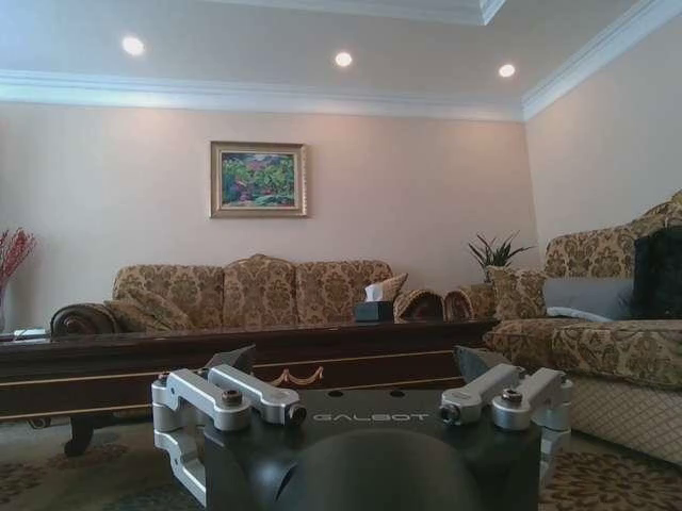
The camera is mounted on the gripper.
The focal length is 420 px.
farther of the spot at pixel (x=433, y=83) and the spot at pixel (x=553, y=359) - The spot at pixel (x=433, y=83).
the spot at pixel (x=561, y=169) depth value - 11.6 ft.
lens-to-spot at pixel (x=376, y=203) distance - 11.7 ft.
the spot at pixel (x=376, y=203)–the spot at pixel (x=162, y=261) distance - 5.9 ft.
the spot at pixel (x=584, y=151) depth from viewpoint - 10.8 ft.
